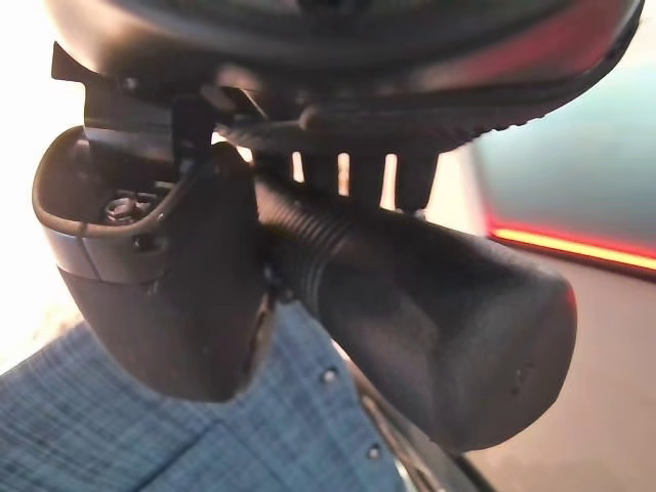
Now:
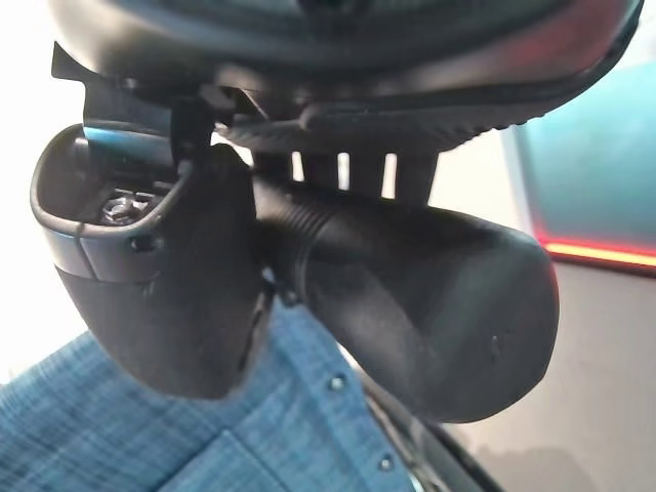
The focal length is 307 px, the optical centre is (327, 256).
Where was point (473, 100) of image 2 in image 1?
on the gripper
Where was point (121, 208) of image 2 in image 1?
moved
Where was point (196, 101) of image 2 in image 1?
on the gripper
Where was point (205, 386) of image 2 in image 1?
on the gripper
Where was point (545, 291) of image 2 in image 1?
on the gripper
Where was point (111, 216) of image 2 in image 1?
moved
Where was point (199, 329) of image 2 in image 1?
on the gripper
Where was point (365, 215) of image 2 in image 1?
on the gripper
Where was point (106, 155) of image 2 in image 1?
on the gripper
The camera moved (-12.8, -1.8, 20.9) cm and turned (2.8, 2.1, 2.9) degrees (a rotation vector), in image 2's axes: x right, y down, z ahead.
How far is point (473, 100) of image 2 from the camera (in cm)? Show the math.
In image 1: it moves with the camera, so can't triangulate
Estimated depth ≈ 5.3 cm
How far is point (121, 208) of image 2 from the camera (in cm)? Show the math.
In image 1: it moved, so can't triangulate
Estimated depth ≈ 6.2 cm
